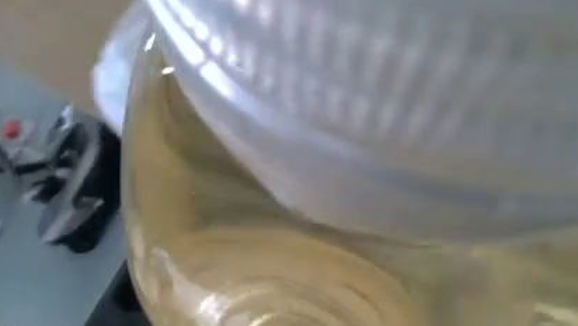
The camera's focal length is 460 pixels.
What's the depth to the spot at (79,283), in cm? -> 188.3 centimetres.
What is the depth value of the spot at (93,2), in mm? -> 840 millimetres.
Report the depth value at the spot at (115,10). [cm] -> 86.5 centimetres.
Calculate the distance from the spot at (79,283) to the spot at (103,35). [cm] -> 136.9 centimetres.
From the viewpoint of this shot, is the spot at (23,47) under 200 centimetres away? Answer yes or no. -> Yes.
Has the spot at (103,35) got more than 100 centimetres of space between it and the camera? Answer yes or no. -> No.
